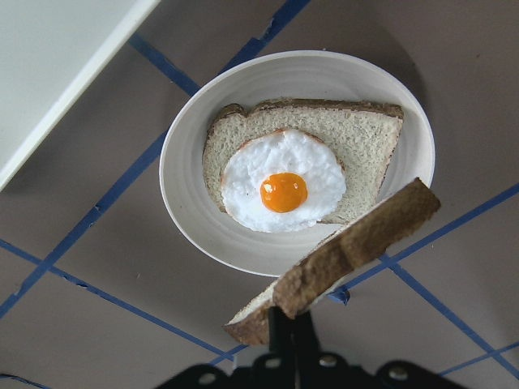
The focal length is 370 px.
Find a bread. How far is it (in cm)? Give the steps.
Position in the image: (397, 216)
Opposite edges: (317, 246), (343, 280)
Size in pixels = sqrt((343 - 317)^2 + (280 - 246)^2) = 43 px
Actual size: about 1.6 cm
Depth = focal length * actual size / size in pixels = 370 * 1.6 / 43 = 13.8 cm
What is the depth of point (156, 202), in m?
0.32
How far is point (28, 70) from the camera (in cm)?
24.6
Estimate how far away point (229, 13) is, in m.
0.23
